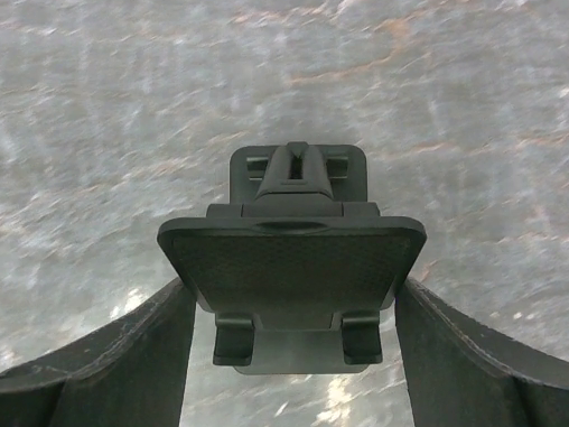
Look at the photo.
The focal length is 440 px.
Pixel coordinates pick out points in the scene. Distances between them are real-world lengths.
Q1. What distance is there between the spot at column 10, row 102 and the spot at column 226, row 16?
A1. Taking depth into account, the spot at column 10, row 102 and the spot at column 226, row 16 are 0.121 meters apart.

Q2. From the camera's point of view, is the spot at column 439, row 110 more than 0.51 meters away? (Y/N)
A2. N

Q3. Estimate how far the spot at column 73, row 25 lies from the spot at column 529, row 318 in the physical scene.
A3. From the spot at column 529, row 318 to the spot at column 73, row 25 it is 0.292 meters.

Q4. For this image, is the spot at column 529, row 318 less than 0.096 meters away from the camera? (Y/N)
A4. N

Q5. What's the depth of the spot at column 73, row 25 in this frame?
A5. The image puts the spot at column 73, row 25 at a depth of 0.237 meters.

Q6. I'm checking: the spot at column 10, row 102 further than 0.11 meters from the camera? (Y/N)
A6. Y

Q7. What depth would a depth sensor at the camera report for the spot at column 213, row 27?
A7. From where the picture was taken, the spot at column 213, row 27 is about 0.241 meters away.

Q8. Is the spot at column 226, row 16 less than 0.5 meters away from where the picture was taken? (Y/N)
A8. Y

